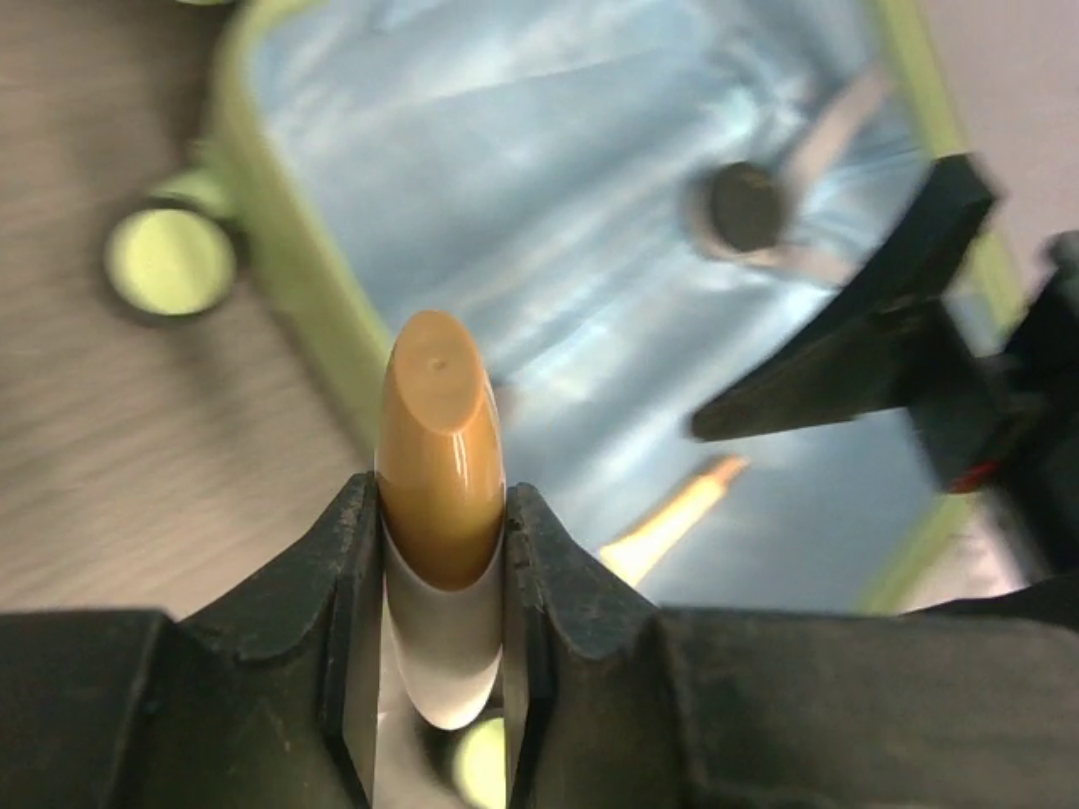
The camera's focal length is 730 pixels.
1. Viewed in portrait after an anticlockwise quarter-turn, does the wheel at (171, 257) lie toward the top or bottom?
Bottom.
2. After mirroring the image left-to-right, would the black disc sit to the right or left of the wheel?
Left.
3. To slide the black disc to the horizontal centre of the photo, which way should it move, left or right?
Left.
